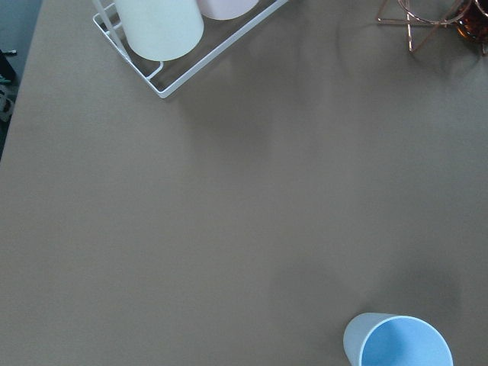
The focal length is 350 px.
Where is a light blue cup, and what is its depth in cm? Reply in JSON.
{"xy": [378, 339], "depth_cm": 36.5}
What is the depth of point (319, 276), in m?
0.38
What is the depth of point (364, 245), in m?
0.38
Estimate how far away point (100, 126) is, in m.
0.41
